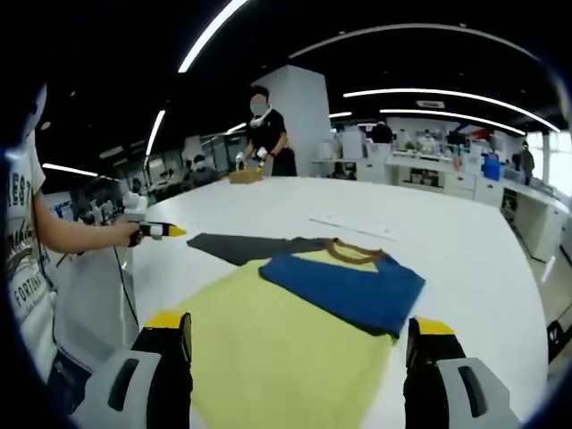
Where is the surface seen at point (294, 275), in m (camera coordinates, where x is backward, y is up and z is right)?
(-0.354, -0.086, -0.003)

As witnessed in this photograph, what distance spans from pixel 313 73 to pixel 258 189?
3.088 metres

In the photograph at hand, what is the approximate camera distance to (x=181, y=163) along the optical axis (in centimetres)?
462.5

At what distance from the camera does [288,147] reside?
5.655 ft

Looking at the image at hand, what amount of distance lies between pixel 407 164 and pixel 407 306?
2307 millimetres

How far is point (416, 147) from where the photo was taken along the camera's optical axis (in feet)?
14.047

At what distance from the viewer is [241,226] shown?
0.633m

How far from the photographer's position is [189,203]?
3.736 feet

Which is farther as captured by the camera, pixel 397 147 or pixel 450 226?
pixel 397 147

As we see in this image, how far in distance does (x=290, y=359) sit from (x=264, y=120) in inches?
70.24

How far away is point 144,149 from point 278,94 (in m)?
4.112

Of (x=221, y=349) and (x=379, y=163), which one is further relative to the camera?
(x=379, y=163)

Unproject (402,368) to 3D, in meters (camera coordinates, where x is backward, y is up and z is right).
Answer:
(-0.161, -0.172, 0.132)

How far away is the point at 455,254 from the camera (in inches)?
13.24

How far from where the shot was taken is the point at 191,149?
4681mm

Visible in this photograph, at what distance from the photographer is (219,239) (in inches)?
21.85

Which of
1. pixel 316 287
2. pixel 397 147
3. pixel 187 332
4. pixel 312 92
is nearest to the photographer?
pixel 187 332
